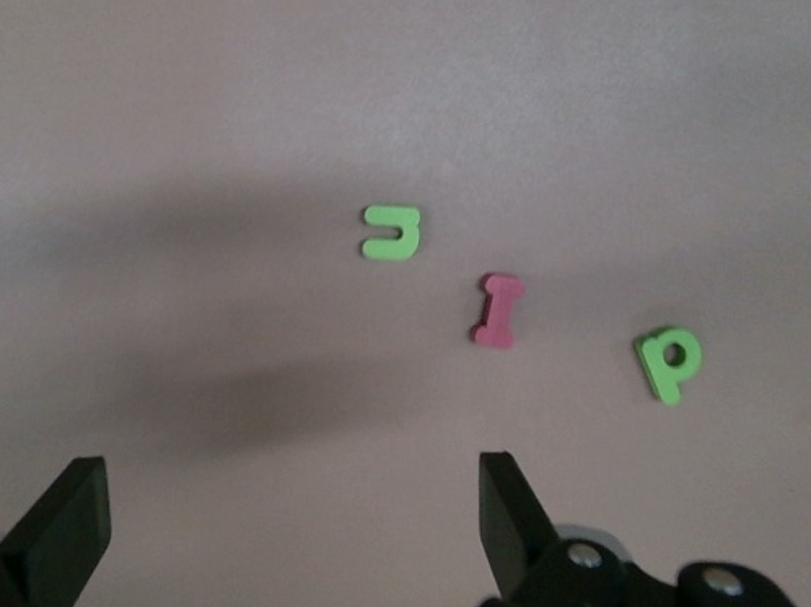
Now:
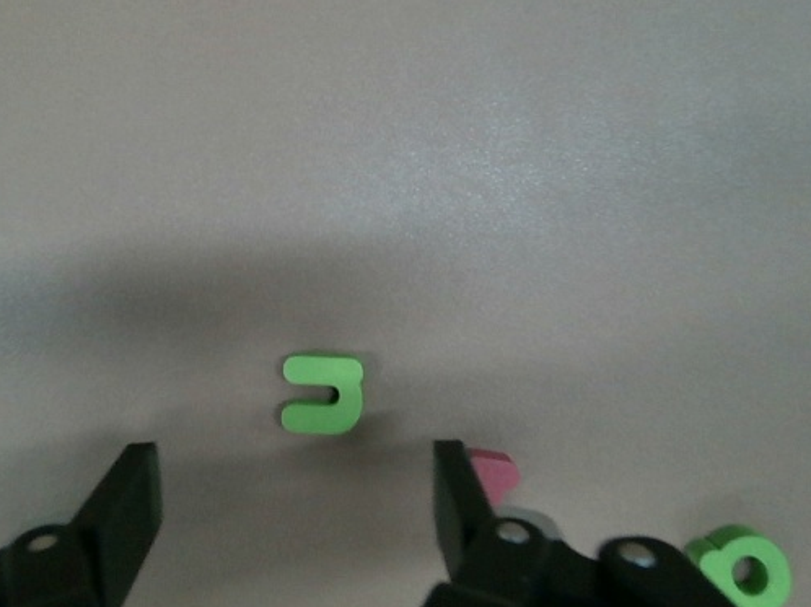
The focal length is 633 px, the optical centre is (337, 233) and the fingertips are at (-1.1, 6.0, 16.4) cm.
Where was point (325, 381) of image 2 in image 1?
[393, 223]
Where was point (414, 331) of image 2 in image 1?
[456, 190]
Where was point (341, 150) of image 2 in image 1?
[404, 61]
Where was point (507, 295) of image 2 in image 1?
[522, 166]
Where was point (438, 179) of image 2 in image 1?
[475, 82]
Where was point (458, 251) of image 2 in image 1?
[487, 133]
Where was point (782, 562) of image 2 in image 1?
[696, 344]
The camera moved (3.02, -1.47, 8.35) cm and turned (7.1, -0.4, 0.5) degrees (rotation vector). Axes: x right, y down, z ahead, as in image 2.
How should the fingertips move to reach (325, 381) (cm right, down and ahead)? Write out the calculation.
Match in image 1: (393, 223)
Lens distortion: small
Without the rotation = (393, 223) rotated by (-7.1, 0.4, -0.5) degrees = (398, 301)
Shift in y = 301 - 381 = -80 px
Pixels from centre = 301 - 233 = 68 px
Depth = (focal length · move down - pixels from centre · move ahead) / shift = (633 · (-1.47) - 68 · 8.35) / (-80) = (-930.51 - 567.8) / (-80) = -1498.31 / (-80) = 18.7 cm
Right of the camera = (x - centre x) · depth / focal length = (325 - 337) · 18.7 / 633 = -0.4 cm
Down from the camera = (y - centre y) · depth / focal length = (381 - 233) · 18.7 / 633 = 4.4 cm
Offset = (right, down, depth) - fingertips = (-0.4, 4.4, 18.7) - (-1.1, 6.0, 16.4) = (0.7, -1.6, 2.3) cm
Between the fingers? no
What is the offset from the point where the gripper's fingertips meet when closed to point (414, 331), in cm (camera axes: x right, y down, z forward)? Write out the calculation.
Match in image 1: (456, 190)
Lens distortion: small
Without the rotation = (456, 190) rotated by (-7.1, 0.4, -0.5) degrees = (460, 267)
Shift in y = 267 - 331 = -64 px
Pixels from centre = 267 - 233 = 34 px
Depth = (focal length · move down - pixels from centre · move ahead) / shift = (633 · (-1.47) - 34 · 8.35) / (-64) = (-930.51 - 283.9) / (-64) = -1214.41 / (-64) = 19.0 cm
Right of the camera = (x - centre x) · depth / focal length = (414 - 337) · 19.0 / 633 = 2.3 cm
Down from the camera = (y - centre y) · depth / focal length = (331 - 233) · 19.0 / 633 = 2.9 cm
Offset = (right, down, depth) - fingertips = (2.3, 2.9, 19.0) - (-1.1, 6.0, 16.4) = (3.4, -3.1, 2.6) cm
Between the fingers? no
